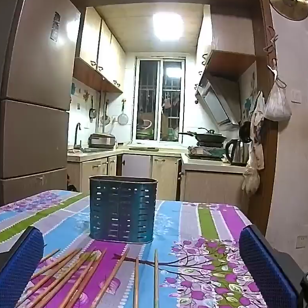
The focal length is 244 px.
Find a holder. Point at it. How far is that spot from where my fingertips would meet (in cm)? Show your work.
Where the fingertips would meet: at (140, 223), depth: about 12.9 cm
Holder: at (122, 208), depth: about 51.8 cm
Ahead = object depth - fingertip depth = 51.8 - 12.9 = 38.9 cm
Right of the fingertips: about -3.5 cm
Down from the fingertips: about 7.6 cm
Total distance = sqrt(ahead^2 + right^2 + down^2) = sqrt(38.9^2 + (-3.5)^2 + 7.6^2) = 39.8 cm
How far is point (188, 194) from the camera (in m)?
1.764
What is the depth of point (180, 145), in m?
3.704
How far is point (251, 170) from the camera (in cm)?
148.6
